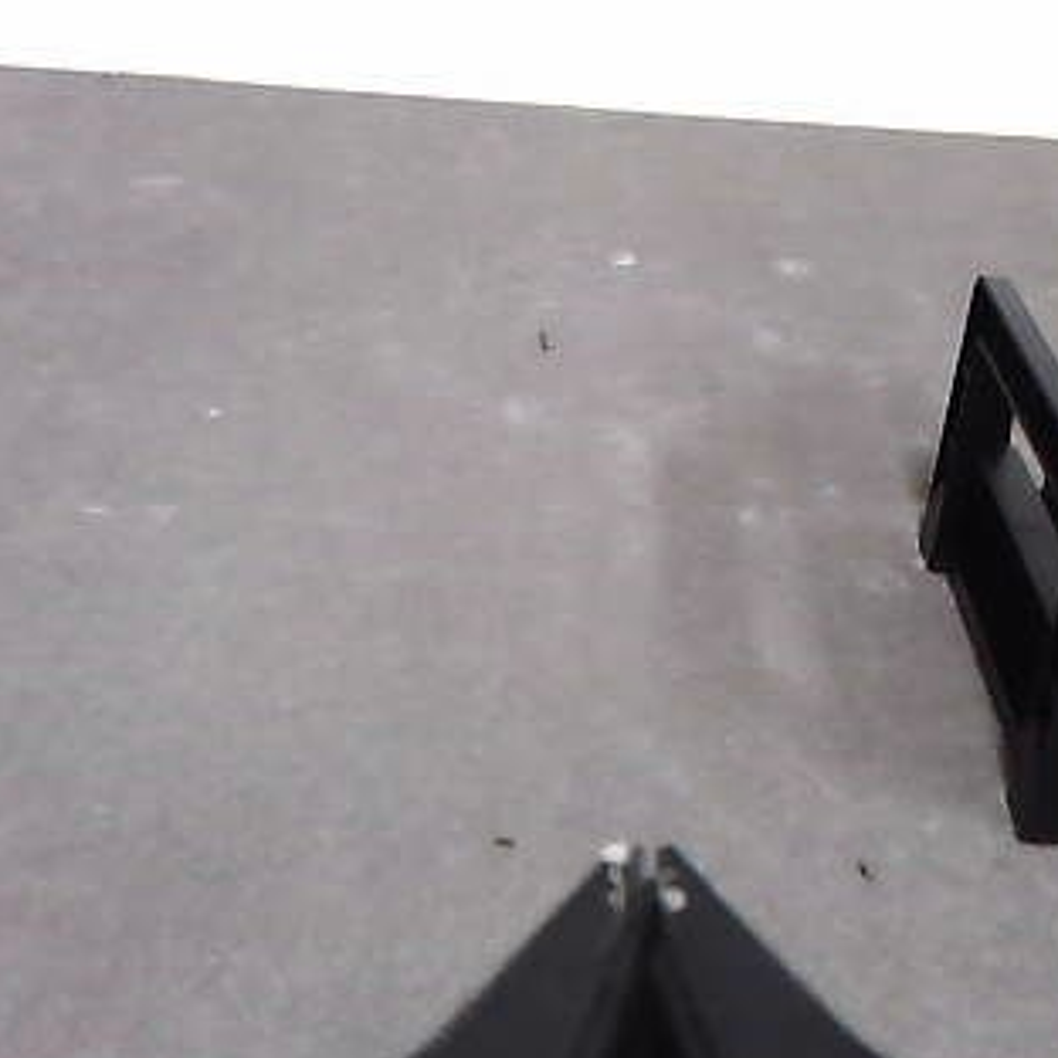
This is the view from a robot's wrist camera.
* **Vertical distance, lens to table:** 20.9cm.
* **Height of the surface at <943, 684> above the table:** 0.0cm.
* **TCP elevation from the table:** 11.5cm.
